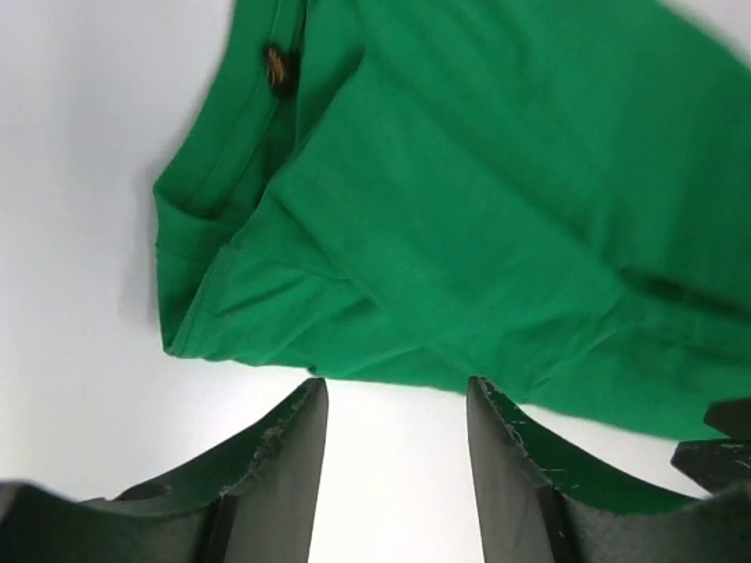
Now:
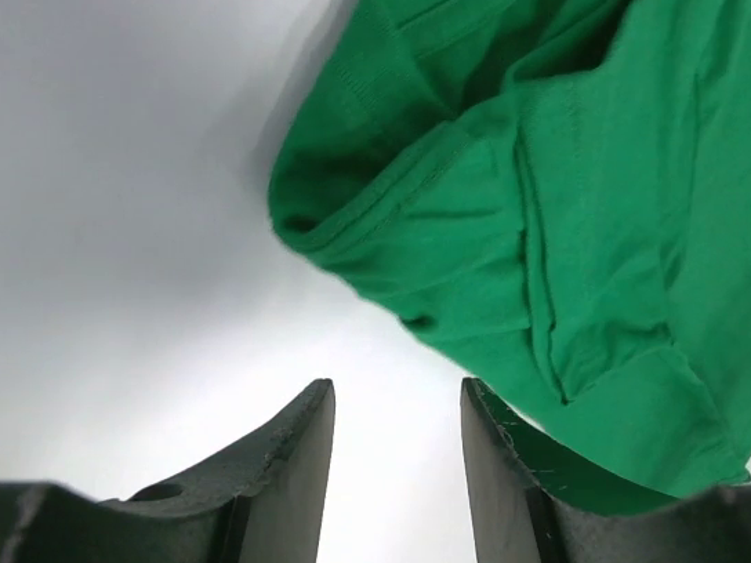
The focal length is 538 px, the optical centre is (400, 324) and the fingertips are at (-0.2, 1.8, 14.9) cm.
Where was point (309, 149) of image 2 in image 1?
[166, 294]
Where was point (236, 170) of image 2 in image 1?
[142, 322]
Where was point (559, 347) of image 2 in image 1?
[486, 352]
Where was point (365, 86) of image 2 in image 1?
[174, 246]
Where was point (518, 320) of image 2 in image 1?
[409, 342]
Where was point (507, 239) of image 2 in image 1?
[337, 290]
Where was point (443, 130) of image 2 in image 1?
[219, 253]
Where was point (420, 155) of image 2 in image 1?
[209, 275]
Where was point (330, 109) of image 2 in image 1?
[163, 268]
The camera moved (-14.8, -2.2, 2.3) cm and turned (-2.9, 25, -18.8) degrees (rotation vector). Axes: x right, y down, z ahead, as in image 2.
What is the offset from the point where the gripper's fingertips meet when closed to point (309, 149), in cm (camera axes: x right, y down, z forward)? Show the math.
In image 1: (166, 294)
Lens distortion: small
Corrected for the turn = (166, 294) rotated by (2.9, -25, 18.8) degrees = (-166, 100)
Parallax in x = -166 - 309 = -475 px
Pixels from centre = -166 - 400 = -566 px
Depth = (focal length * move right - pixels from centre * move ahead) / parallax = (538 * (-14.8) - (-566) * 2.3) / (-475) = (-7962.4 - (-1301.8)) / (-475) = -6660.6 / (-475) = 14.0 cm
Right of the camera = (x - centre x) * depth / focal length = (309 - 400) * 14.0 / 538 = -2.4 cm
Down from the camera = (y - centre y) * depth / focal length = (149 - 324) * 14.0 / 538 = -4.6 cm
From the fingertips = (right, down, depth) - fingertips = (-2.4, -4.6, 14.0) - (-0.2, 1.8, 14.9) = (-2.2, -6.4, -0.9) cm
Is that point where the fingertips would close? no
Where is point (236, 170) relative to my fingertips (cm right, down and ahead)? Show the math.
In image 1: (142, 322)
Lens distortion: small
Corrected for the turn = (142, 322) rotated by (2.9, -25, 18.8) degrees = (-224, 121)
Parallax in x = -224 - 236 = -460 px
Pixels from centre = -224 - 400 = -624 px
Depth = (focal length * move right - pixels from centre * move ahead) / parallax = (538 * (-14.8) - (-624) * 2.3) / (-460) = (-7962.4 - (-1435.2)) / (-460) = -6527.2 / (-460) = 14.2 cm
Right of the camera = (x - centre x) * depth / focal length = (236 - 400) * 14.2 / 538 = -4.3 cm
Down from the camera = (y - centre y) * depth / focal length = (170 - 324) * 14.2 / 538 = -4.1 cm
From the fingertips = (right, down, depth) - fingertips = (-4.3, -4.1, 14.2) - (-0.2, 1.8, 14.9) = (-4.1, -5.9, -0.7) cm
Is that point where the fingertips would close? no
